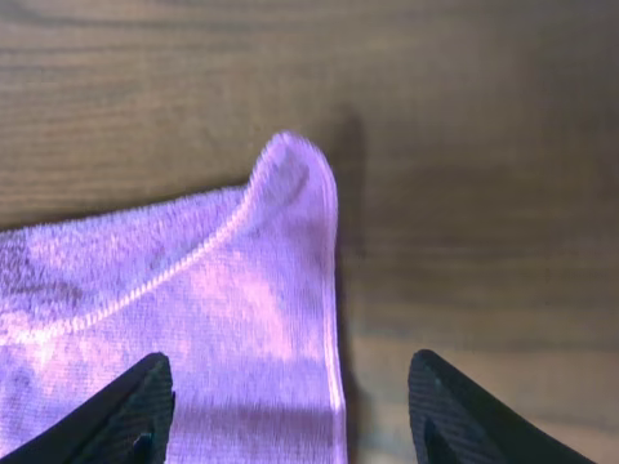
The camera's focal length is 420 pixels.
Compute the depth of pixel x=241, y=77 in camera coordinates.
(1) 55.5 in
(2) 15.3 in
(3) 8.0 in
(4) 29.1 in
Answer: (3)
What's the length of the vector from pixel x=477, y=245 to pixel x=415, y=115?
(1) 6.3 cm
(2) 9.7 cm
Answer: (1)
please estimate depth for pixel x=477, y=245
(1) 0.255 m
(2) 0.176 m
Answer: (2)
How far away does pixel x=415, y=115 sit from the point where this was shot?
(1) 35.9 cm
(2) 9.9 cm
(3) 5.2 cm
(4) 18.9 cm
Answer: (4)
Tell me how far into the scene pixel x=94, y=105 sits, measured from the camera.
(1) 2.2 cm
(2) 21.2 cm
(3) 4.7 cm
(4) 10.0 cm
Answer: (2)
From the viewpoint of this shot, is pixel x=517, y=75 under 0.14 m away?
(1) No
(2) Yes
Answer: (1)
